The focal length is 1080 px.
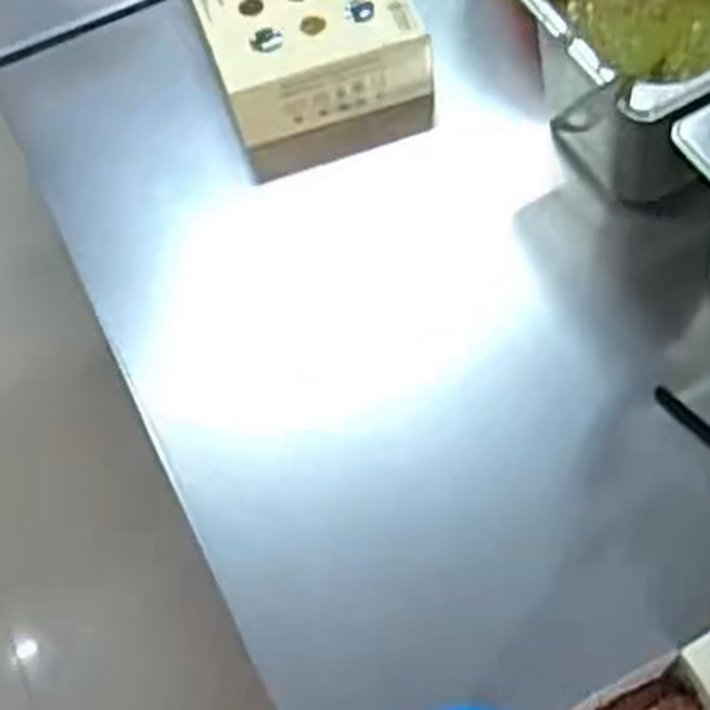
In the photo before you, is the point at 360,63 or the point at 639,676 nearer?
the point at 639,676

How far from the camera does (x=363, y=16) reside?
81.0cm

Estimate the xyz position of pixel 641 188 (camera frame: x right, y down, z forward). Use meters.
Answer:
(0.206, -0.120, 0.760)

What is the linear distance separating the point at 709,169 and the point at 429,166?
0.28m

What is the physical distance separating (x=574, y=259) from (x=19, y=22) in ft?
1.64

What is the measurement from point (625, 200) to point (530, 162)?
9.6 cm

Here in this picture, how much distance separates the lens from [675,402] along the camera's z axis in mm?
689

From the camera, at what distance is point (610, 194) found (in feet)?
2.55

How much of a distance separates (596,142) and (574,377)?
0.17 meters

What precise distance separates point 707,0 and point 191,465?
0.47m

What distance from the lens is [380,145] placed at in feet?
2.81

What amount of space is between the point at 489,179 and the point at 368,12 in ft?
0.51

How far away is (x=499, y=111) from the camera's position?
85.5cm

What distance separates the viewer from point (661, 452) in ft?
2.23

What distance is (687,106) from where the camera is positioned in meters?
0.63

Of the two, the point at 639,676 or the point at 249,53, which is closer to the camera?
the point at 639,676

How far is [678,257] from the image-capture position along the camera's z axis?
77.3 centimetres

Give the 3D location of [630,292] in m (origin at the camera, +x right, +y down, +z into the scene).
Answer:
(0.203, -0.047, 0.781)

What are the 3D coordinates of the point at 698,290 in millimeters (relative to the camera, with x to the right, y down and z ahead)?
(250, -47, 766)

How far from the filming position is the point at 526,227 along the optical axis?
824 mm
